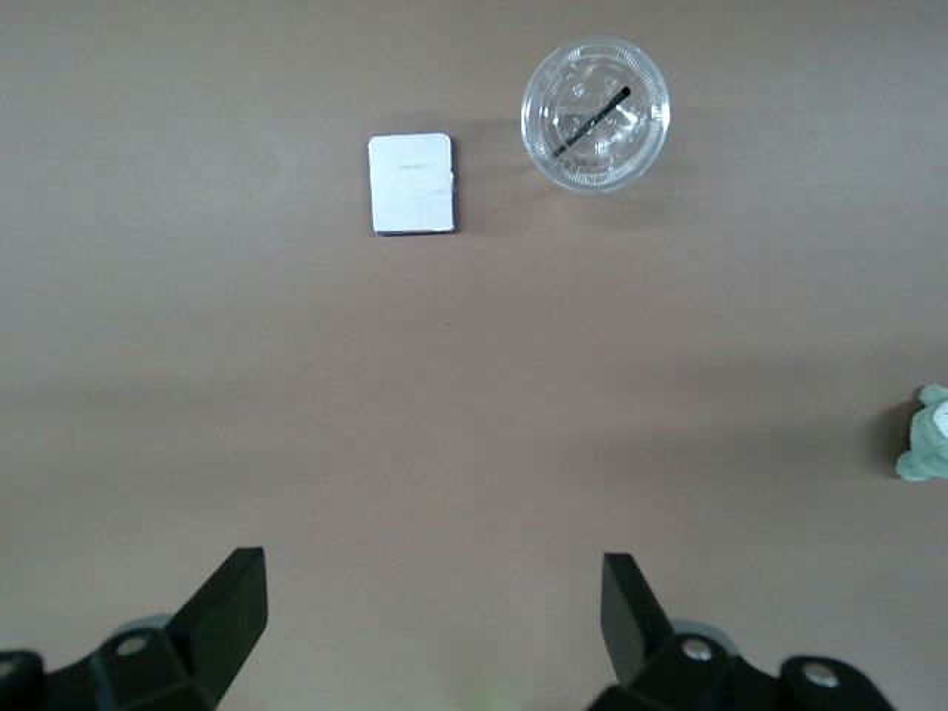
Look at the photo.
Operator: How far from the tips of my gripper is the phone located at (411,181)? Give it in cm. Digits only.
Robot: 42.2
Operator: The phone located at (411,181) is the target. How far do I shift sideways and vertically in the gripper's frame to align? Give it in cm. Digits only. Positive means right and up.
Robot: -4.6, 17.7
